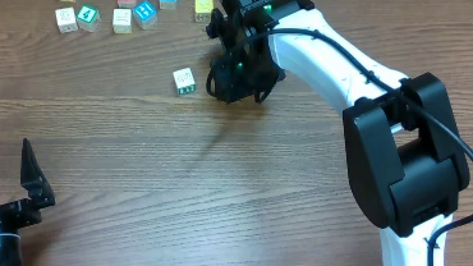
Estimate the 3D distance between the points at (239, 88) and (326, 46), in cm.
25.2
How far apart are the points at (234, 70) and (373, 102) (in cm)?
33.5
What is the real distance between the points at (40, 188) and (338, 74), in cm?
37.8
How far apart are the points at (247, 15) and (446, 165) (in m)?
0.29
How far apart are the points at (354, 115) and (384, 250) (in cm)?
19.4
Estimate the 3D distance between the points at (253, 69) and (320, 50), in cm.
19.6
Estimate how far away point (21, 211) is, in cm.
69.0
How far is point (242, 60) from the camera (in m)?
0.80
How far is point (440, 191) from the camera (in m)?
0.53
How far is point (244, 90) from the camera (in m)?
0.85
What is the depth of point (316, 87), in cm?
62.4
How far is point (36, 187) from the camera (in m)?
0.70
